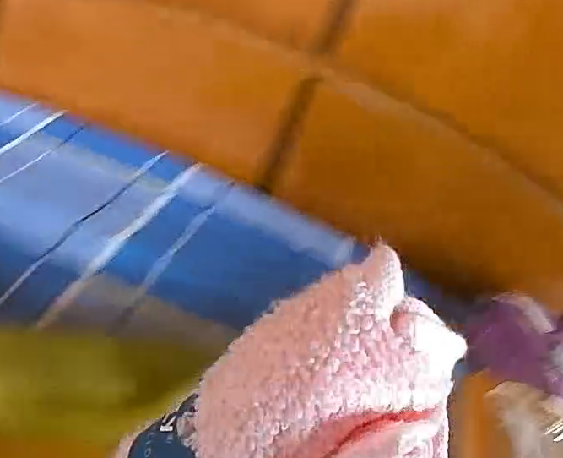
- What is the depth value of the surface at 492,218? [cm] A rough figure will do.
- 52 cm
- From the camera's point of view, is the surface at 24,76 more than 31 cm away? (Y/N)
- Y
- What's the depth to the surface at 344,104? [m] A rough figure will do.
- 0.51 m
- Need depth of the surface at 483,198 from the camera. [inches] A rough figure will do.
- 20 in
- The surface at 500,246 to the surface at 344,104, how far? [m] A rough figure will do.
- 0.22 m
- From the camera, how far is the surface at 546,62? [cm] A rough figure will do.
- 44 cm
